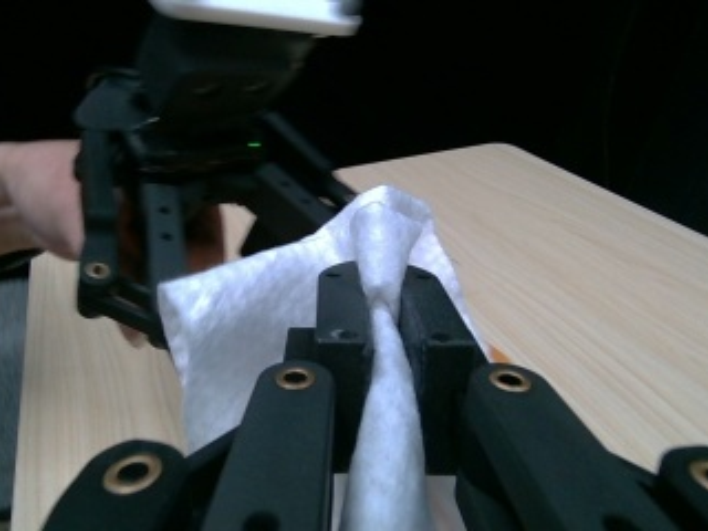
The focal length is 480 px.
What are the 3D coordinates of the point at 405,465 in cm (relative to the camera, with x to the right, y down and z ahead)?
(0.7, 2.8, 6.9)

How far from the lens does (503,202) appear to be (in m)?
0.541

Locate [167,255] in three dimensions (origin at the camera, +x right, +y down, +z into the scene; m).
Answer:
(-0.057, -0.003, 0.142)

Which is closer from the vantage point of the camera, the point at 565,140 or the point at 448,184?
the point at 448,184

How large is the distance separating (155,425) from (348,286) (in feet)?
0.770

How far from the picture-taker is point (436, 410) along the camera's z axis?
7.7 centimetres

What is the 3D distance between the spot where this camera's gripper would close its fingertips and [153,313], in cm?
6.7

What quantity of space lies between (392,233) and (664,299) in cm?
38.3

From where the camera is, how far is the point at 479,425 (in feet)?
0.213

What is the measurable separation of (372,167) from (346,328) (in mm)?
548

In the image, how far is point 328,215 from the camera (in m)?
0.187

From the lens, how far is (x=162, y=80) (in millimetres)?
150

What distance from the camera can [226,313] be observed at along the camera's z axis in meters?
0.113

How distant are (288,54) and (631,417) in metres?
0.287

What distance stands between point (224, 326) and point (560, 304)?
34.1 centimetres

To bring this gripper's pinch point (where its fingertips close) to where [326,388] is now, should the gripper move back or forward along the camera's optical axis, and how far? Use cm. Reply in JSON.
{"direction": "back", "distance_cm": 4.6}

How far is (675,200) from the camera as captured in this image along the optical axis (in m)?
1.531

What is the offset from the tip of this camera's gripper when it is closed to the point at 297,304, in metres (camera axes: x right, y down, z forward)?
(-0.016, 0.003, 0.009)

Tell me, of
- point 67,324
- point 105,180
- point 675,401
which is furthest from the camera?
point 67,324

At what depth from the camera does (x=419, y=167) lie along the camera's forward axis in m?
0.615

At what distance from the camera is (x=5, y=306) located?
1.391 meters

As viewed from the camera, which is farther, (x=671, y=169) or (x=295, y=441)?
(x=671, y=169)

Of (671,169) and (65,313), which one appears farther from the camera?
(671,169)

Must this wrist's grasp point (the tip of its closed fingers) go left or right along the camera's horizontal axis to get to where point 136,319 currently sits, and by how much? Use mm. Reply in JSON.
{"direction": "left", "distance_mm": 67}

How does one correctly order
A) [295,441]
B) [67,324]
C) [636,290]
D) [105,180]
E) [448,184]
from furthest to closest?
1. [448,184]
2. [636,290]
3. [67,324]
4. [105,180]
5. [295,441]

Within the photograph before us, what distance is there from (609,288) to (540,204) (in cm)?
15.3

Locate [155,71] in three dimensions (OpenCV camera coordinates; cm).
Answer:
(-6.4, -6.2, 15.0)
